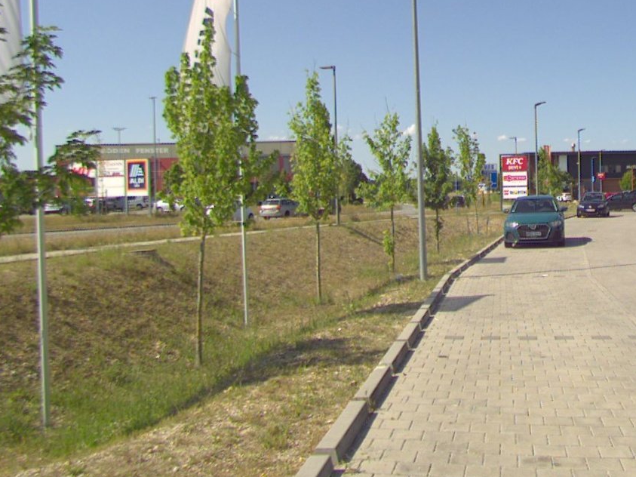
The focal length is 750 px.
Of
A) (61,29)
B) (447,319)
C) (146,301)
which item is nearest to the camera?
(61,29)

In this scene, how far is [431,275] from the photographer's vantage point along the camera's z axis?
14423 mm

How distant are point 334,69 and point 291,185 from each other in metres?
16.2

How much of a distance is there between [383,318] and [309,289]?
44.5 ft

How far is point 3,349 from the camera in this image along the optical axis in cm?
1236

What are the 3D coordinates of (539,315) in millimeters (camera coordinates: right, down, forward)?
(2746, 941, 9084)

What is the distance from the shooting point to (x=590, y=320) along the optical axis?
8.61 m

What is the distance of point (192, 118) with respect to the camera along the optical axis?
13076mm

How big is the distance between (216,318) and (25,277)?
4240 mm

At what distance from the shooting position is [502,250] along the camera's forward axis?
19.8 m

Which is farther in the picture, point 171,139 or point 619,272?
point 171,139

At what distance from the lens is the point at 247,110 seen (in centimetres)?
1450

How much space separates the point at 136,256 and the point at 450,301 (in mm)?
8993

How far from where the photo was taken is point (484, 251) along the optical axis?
18.9m

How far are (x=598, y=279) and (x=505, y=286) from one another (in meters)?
1.71

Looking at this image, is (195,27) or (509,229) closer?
(195,27)

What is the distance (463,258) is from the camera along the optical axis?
18.4 metres

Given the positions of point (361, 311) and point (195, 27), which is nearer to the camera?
point (361, 311)

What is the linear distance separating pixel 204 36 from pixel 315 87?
257 inches

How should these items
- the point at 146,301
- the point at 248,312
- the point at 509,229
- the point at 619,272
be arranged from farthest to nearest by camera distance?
1. the point at 509,229
2. the point at 248,312
3. the point at 146,301
4. the point at 619,272

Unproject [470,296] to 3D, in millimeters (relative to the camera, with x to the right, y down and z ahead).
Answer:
(2323, 851, 11286)

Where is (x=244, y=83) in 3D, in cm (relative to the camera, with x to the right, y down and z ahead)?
(-130, -273, 1397)

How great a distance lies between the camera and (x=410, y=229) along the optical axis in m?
39.5
